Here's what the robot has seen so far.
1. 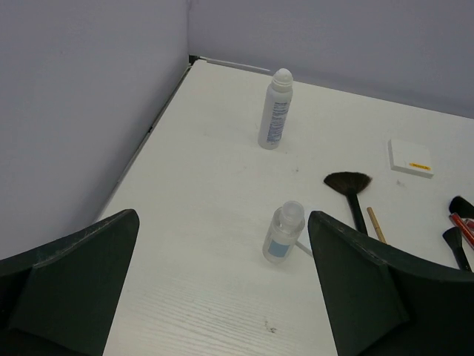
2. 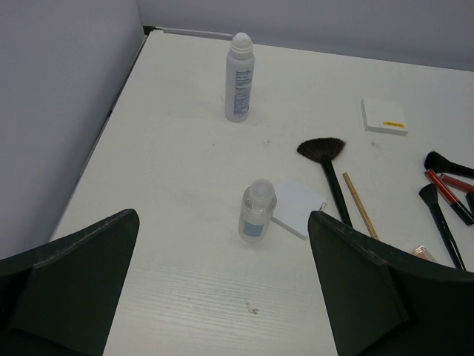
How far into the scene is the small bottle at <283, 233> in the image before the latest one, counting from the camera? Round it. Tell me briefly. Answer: Maybe 0.35 metres.
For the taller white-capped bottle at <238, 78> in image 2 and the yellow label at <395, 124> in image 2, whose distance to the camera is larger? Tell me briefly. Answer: Probably the yellow label.
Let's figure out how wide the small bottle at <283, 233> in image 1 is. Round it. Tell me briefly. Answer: Just about 0.04 metres.
